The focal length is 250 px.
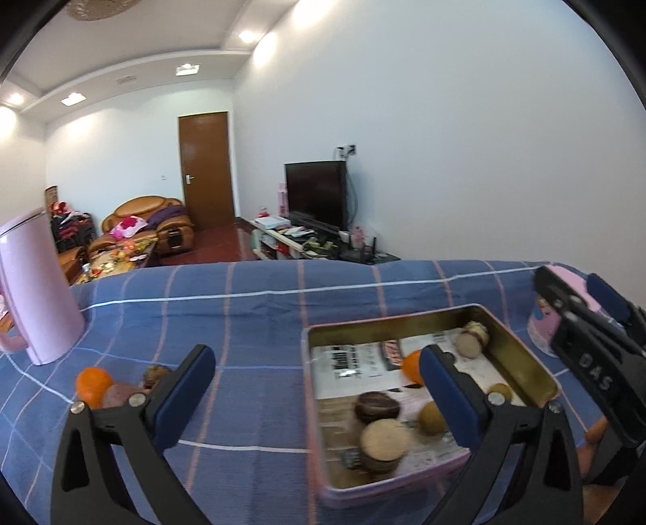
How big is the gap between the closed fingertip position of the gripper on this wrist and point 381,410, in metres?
0.076

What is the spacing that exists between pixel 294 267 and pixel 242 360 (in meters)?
0.127

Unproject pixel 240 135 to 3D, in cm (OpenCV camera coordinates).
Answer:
(-117.9, -219.5, 329.1)

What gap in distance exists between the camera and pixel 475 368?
0.206m

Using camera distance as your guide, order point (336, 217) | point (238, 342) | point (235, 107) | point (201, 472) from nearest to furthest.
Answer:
point (201, 472) → point (238, 342) → point (336, 217) → point (235, 107)

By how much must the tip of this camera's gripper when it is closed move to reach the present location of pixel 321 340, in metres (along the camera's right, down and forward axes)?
(0.005, 0.027, 0.102)

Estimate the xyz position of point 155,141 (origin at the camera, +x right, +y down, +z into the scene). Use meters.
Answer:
(-2.597, -2.173, 2.932)

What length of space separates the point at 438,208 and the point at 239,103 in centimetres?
362.9

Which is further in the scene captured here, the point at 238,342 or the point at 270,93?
the point at 270,93

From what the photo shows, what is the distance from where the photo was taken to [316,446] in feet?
0.383

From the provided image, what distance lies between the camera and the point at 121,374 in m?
0.202

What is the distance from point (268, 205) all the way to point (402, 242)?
2012mm

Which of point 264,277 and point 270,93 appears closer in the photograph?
point 264,277

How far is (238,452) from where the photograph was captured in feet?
0.484

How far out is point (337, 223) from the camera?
157.7 centimetres

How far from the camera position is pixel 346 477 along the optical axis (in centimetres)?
12.8

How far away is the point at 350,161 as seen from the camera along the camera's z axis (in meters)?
1.510

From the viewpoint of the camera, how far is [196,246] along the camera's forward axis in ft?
10.277

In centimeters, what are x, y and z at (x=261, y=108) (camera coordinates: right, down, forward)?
(-66.5, -204.6, 246.6)

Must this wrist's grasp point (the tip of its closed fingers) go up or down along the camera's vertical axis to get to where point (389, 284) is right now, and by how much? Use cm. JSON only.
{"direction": "up", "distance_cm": 2.5}

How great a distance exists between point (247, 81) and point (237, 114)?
2.285 ft

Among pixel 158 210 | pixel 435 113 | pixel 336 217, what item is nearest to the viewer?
pixel 435 113

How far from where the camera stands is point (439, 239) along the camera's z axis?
110.8 centimetres

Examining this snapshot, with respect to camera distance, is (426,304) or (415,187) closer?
(426,304)

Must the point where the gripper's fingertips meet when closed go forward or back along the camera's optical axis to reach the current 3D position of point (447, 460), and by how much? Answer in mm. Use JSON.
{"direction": "back", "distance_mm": 37}

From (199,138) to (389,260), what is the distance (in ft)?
12.493

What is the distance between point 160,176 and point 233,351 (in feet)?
13.721
